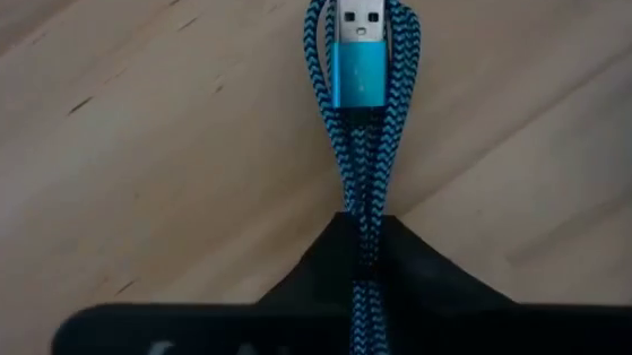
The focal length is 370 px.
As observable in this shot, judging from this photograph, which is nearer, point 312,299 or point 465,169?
point 312,299

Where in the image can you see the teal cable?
(362,126)

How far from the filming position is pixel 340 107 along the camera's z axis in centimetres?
9.3

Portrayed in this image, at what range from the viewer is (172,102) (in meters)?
0.10

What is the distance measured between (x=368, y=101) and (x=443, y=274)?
0.05 m

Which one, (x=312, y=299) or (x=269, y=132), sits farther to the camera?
(x=269, y=132)

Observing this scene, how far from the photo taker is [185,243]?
104 mm

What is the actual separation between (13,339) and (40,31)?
0.09 m

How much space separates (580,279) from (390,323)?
0.07m

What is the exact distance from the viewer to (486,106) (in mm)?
103

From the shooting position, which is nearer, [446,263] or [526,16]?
[446,263]

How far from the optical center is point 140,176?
0.10 metres

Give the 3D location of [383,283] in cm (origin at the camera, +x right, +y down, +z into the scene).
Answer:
(1.6, 2.5, 8.8)

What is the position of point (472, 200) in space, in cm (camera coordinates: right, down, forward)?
(4.6, 0.7, 10.6)

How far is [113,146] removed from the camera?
0.10m

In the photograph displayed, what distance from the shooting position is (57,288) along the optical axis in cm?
10.4

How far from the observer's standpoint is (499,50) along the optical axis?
102 millimetres

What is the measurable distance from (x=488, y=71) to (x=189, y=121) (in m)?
0.09
